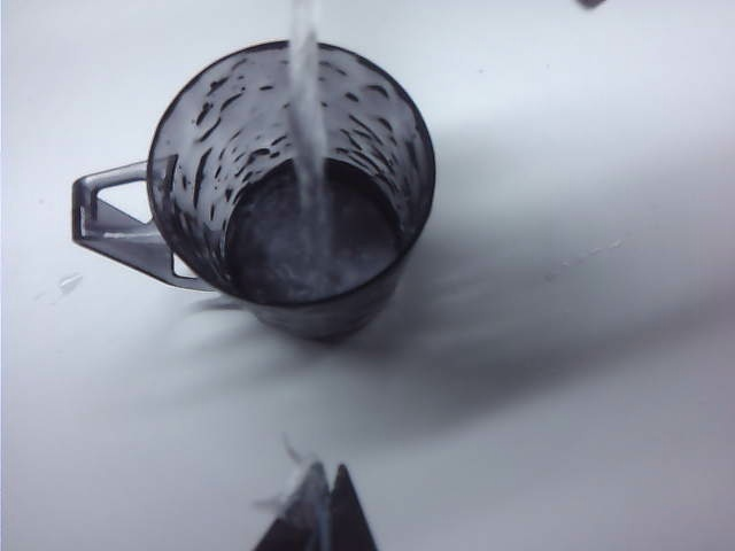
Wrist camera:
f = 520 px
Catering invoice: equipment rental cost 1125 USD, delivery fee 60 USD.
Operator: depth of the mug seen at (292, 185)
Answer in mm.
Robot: 225 millimetres
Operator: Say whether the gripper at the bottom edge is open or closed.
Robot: Nearly closed
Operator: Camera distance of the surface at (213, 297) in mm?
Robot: 227 millimetres
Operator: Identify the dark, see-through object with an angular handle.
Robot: It is a translucent dark plastic mug.
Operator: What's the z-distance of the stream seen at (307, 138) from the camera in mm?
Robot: 196 millimetres
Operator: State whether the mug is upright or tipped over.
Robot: Upright
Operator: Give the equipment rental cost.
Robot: 1125 USD
